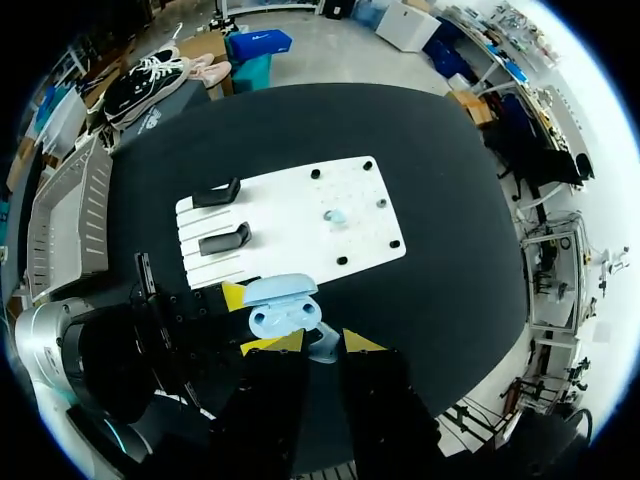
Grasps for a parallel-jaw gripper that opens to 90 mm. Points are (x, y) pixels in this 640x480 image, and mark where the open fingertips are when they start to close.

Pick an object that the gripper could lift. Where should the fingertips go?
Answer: [[224, 227], [232, 260]]

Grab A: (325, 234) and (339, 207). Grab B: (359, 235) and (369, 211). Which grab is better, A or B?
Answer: A

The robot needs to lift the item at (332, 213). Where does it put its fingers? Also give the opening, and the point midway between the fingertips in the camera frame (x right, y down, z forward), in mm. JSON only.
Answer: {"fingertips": [[325, 232], [338, 208]], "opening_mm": 36, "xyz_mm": [10, -39, 265]}

